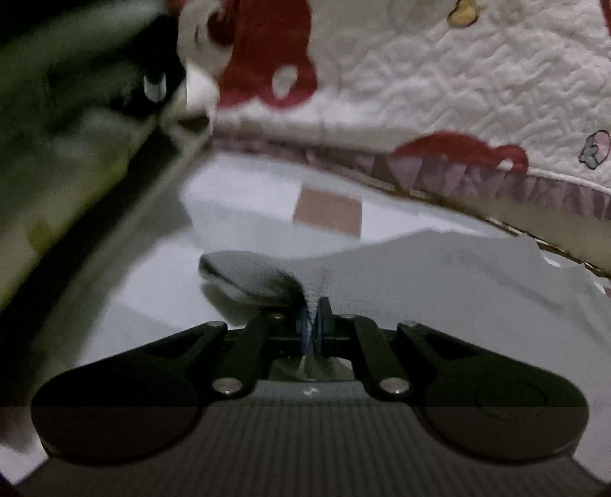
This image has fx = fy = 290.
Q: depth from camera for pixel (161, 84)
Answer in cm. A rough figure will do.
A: Around 14 cm.
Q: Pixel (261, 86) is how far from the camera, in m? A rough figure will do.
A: It's about 0.31 m away.
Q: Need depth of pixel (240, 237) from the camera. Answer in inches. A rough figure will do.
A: The camera is 9 in from pixel (240, 237).
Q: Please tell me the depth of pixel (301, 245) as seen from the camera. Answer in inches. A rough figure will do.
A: The depth is 10 in.
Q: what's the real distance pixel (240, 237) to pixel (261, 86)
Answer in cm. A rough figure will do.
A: ~20 cm
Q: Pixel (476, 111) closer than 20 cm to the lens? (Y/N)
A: N
